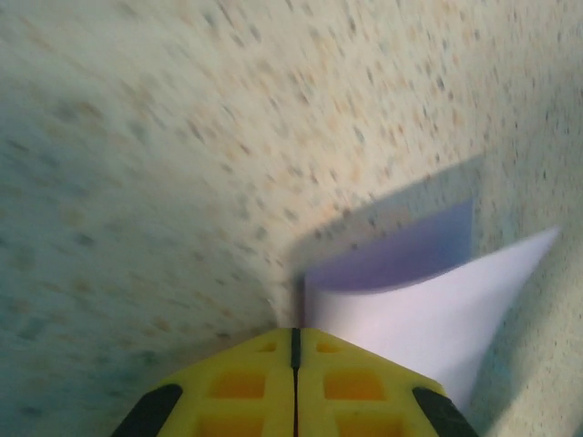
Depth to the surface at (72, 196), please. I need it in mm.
Depth: 62 millimetres.
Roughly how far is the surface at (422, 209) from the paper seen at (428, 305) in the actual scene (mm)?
About 39 millimetres apart.
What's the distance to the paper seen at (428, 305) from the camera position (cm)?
Roughly 13.8 centimetres from the viewpoint.
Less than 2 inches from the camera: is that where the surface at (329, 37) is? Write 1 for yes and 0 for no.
0
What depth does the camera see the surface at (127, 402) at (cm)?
7.5 centimetres, roughly.
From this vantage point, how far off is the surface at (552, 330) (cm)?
Maybe 24.7 centimetres.
